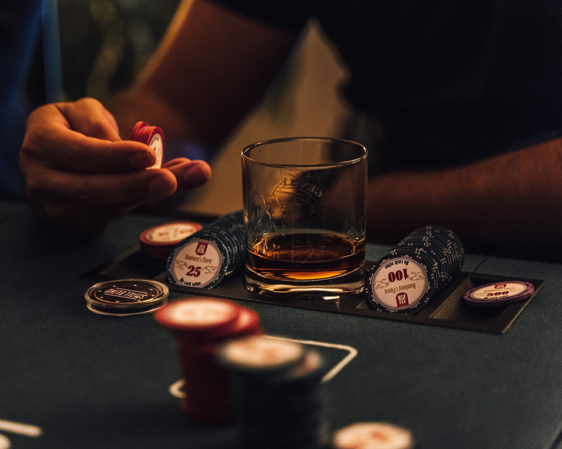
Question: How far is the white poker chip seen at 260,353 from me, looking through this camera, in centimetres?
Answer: Roughly 44.6 centimetres.

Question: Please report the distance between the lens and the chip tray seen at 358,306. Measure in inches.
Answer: The depth is 24.2 inches.

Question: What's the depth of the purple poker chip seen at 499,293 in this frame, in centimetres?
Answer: 61.8 centimetres.

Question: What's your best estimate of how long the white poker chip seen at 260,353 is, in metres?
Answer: That's around 0.036 metres.

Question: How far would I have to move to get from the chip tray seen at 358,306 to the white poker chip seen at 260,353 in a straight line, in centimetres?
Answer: It comes to 17.9 centimetres.

